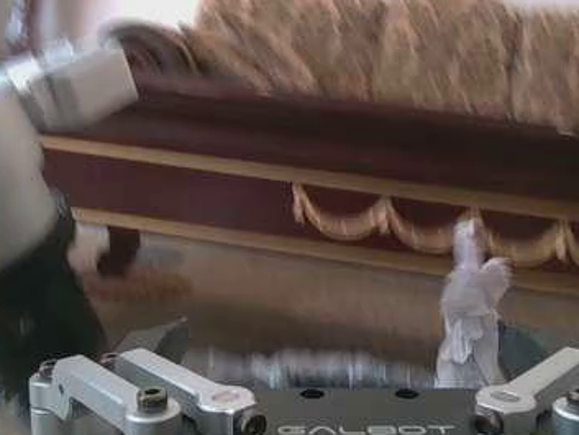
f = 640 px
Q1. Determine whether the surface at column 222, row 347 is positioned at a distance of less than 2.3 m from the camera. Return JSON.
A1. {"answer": true}

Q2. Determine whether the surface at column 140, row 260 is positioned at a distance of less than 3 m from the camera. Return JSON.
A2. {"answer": true}

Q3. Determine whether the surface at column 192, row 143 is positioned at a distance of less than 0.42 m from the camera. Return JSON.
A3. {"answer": false}

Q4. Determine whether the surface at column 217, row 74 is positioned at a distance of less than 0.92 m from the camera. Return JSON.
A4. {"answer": false}

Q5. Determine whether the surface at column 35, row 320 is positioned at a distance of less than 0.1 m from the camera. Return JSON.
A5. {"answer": false}

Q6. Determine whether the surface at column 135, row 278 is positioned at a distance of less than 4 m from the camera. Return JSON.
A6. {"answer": true}

